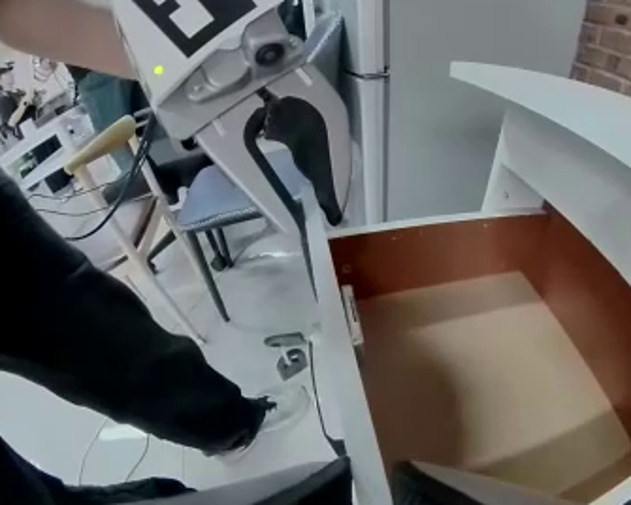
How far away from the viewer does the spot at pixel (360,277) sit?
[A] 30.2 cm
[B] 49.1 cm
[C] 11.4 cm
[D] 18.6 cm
A
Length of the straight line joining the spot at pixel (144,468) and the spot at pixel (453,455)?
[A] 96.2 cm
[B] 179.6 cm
A
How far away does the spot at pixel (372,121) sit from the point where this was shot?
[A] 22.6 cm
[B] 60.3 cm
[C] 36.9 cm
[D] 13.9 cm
B
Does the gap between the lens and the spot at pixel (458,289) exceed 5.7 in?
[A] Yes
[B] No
A
